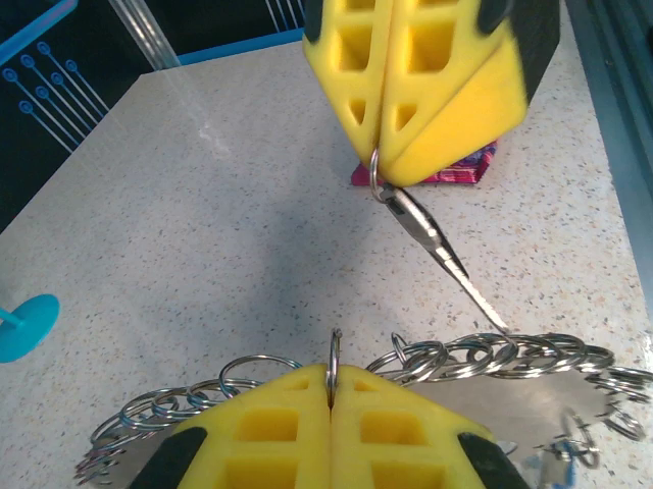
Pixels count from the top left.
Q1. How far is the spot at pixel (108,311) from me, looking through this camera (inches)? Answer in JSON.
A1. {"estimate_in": 14.8}

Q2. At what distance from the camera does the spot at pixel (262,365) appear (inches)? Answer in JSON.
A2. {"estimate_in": 11.5}

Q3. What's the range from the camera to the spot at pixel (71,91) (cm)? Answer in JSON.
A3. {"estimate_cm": 62.8}

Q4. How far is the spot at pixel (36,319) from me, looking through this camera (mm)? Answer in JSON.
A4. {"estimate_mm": 395}

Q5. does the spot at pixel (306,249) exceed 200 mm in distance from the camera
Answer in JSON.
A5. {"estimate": true}

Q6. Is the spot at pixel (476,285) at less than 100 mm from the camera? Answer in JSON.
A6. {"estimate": false}

